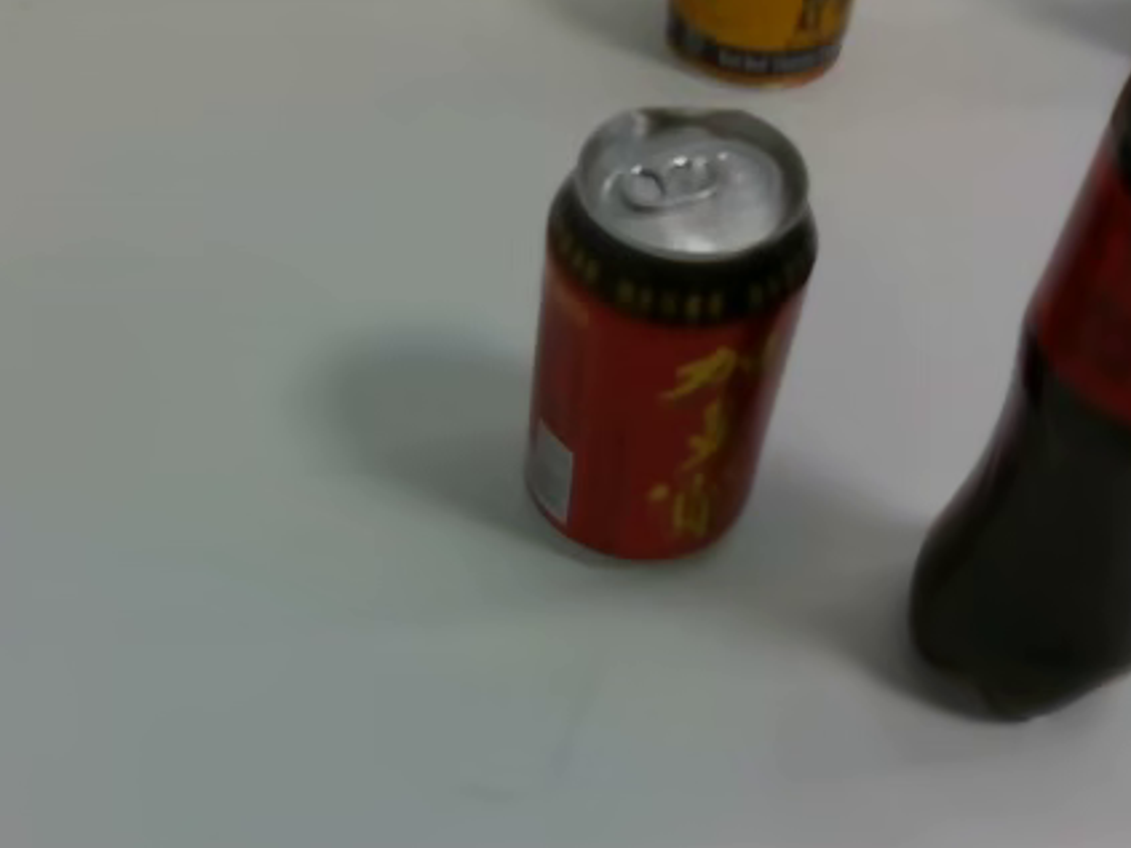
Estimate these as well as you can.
Tell me if the can is wider than 3 cm.
=> Yes
How big is the can along its longest side? I need it in cm. Leave out the unit.
=> 12.0
please estimate depth for the can
I need it in cm. Leave out the unit.
=> 38.6
